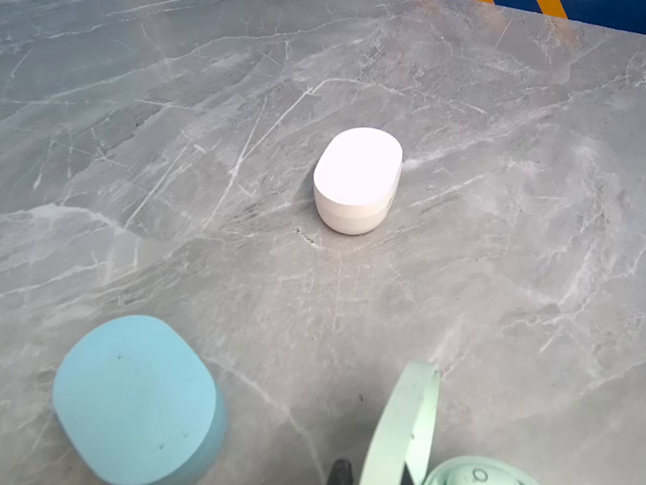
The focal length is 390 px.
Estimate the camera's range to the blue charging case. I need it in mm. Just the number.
124
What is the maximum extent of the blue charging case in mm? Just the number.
60
